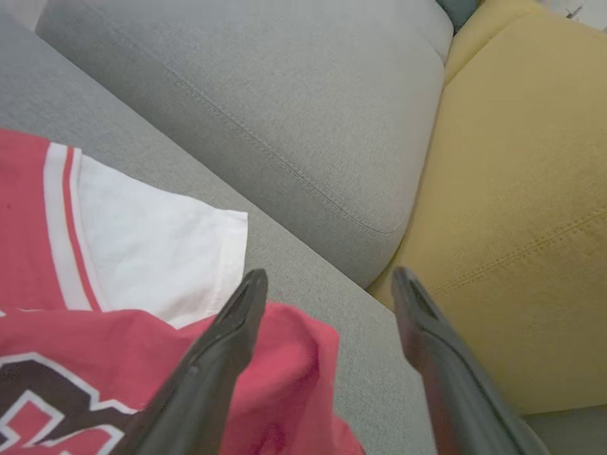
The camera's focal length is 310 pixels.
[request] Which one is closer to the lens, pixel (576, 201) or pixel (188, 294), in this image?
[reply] pixel (188, 294)
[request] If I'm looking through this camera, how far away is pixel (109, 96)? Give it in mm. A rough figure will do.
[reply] 275
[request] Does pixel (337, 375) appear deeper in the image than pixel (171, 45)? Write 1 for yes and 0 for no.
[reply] 0
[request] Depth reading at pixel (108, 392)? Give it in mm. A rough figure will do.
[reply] 123
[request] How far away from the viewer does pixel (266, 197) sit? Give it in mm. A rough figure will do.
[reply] 404
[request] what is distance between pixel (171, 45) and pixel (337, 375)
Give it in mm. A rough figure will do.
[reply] 404
